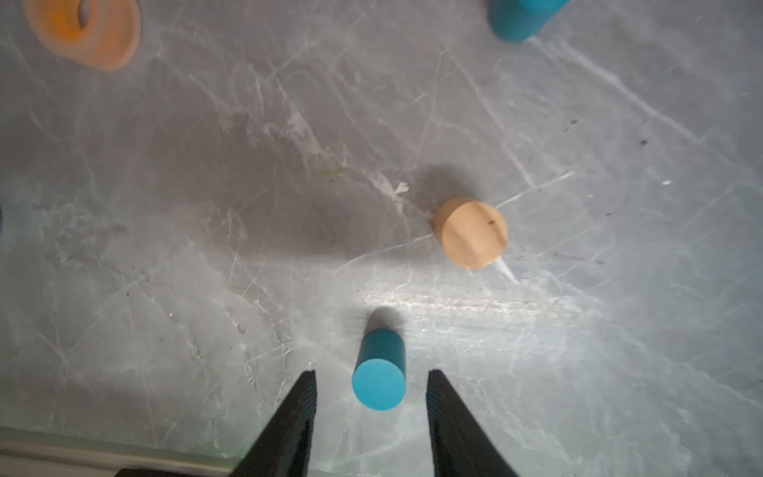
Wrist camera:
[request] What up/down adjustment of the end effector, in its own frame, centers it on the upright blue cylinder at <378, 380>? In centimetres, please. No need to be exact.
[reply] 5 centimetres down
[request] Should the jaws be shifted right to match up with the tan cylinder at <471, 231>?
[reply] yes
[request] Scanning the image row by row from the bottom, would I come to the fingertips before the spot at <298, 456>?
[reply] no
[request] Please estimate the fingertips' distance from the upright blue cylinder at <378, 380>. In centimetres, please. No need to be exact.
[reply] 6 centimetres
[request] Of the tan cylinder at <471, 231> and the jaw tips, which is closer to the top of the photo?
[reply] the tan cylinder at <471, 231>
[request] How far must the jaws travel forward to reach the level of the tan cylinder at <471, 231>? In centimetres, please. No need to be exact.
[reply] 5 centimetres
